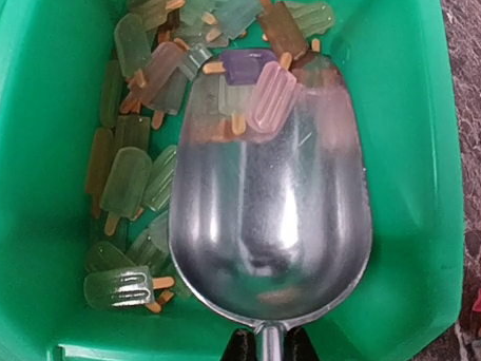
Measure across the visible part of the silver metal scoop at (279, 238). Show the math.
Actual size ~ 5.5 cm
Edges: (171, 251), (370, 228)
Apparent size = sqrt((370 - 171)**2 + (251 - 228)**2) = 200 px
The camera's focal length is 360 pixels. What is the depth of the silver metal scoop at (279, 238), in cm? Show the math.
Depth = focal length * actual size / apparent size = 360 * 5.5 / 200 = 9.9 cm
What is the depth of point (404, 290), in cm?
8.9
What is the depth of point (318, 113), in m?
0.118
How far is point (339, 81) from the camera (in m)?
0.127
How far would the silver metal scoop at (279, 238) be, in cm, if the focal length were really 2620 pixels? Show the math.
Depth = focal length * actual size / apparent size = 2620 * 5.5 / 200 = 72.0 cm
